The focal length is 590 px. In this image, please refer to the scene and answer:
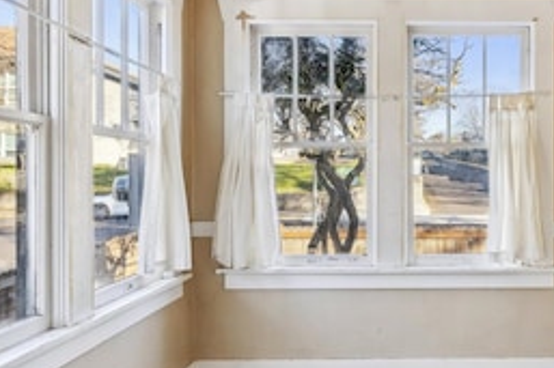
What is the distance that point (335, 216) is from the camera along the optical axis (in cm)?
376

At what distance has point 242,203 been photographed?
360 cm

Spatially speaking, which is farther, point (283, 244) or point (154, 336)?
point (283, 244)

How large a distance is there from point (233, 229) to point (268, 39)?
122 centimetres

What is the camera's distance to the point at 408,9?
3.53 metres

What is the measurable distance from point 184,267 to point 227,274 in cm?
51

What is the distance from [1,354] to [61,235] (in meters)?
0.46

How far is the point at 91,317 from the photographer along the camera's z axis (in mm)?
2535

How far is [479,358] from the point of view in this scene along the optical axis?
11.5 ft

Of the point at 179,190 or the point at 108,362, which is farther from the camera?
the point at 179,190

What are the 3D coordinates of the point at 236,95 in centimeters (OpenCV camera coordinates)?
(-22, -54, 370)

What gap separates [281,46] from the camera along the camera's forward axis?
12.4 ft

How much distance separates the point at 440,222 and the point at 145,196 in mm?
1769

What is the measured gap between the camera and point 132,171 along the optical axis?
3.13 metres

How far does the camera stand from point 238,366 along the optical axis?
12.4 feet

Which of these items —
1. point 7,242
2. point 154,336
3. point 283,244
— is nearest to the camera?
point 7,242

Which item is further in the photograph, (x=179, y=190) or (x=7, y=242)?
(x=179, y=190)

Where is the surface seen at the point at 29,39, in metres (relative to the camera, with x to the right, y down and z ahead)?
(-0.85, -0.52, 2.29)

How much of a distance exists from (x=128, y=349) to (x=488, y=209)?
2.19 m

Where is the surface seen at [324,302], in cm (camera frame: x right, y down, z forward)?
(32, 73, 368)

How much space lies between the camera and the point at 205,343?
383cm

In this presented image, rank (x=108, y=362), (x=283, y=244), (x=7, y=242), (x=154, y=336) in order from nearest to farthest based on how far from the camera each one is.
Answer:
(x=7, y=242), (x=108, y=362), (x=154, y=336), (x=283, y=244)

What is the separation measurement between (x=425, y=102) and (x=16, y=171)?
7.69ft
